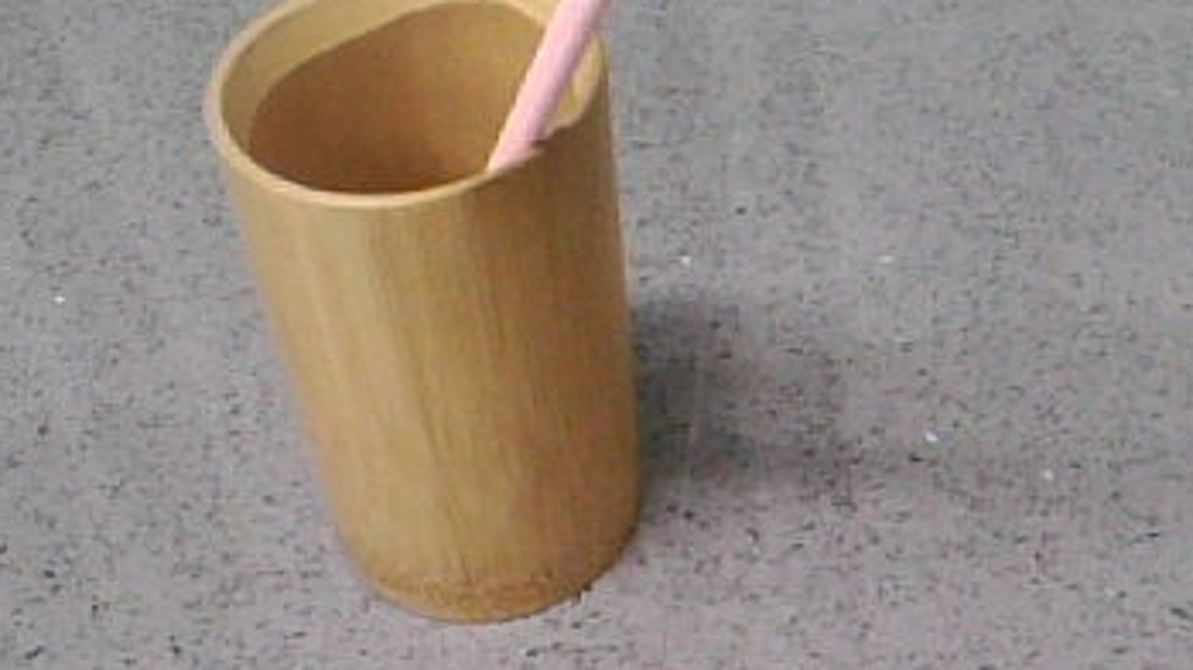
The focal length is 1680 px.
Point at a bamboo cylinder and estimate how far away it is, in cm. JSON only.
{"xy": [442, 295], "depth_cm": 32.4}
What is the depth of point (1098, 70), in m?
0.548
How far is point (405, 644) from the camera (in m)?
0.405
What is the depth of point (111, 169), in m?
0.536
